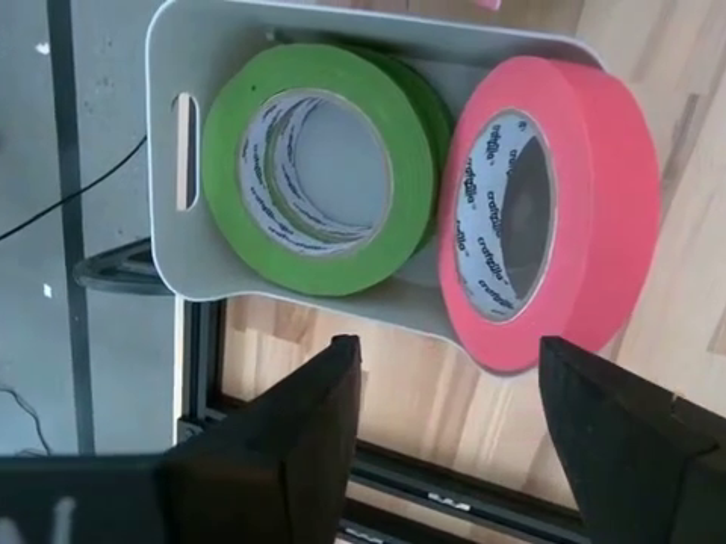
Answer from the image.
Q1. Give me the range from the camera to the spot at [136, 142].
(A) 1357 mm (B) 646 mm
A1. A

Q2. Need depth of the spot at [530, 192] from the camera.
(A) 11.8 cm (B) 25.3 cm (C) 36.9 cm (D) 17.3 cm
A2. D

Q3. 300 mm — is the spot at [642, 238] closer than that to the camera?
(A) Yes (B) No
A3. A

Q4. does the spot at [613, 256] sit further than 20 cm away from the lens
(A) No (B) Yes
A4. A

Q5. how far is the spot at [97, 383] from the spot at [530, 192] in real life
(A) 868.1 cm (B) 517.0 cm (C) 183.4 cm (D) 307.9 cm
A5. C

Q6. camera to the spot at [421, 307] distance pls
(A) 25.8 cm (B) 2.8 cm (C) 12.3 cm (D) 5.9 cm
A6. A

